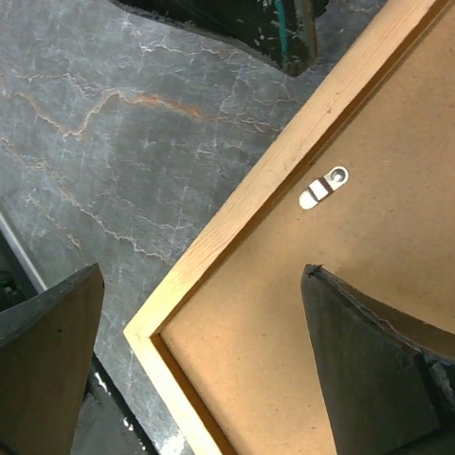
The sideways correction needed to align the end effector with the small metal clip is 48mm to the right.
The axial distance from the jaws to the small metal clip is 36mm.
